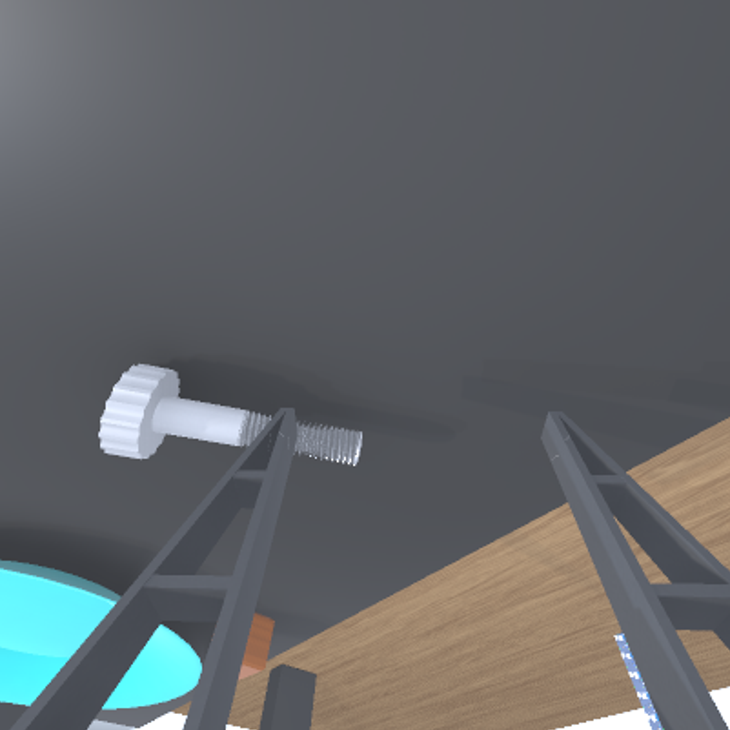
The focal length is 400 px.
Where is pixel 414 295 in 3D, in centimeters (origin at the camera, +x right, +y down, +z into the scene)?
(1.5, -2.3, 11.9)

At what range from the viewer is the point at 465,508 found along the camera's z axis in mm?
190

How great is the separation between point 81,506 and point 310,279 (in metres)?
0.168

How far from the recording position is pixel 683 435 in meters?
0.154

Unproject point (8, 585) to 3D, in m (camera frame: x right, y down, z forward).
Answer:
(-0.196, 0.117, 0.245)

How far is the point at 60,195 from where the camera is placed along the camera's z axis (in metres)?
0.104

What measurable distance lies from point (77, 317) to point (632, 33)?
169 mm

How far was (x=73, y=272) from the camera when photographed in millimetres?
119

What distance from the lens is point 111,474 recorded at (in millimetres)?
183

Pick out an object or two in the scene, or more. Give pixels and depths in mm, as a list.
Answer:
- bolt (157, 412): 130 mm
- plate (6, 630): 287 mm

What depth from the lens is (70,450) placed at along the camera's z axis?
174 mm

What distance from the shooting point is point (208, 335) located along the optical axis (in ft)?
0.434

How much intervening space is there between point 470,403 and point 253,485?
3.32 inches

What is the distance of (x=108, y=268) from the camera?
118mm
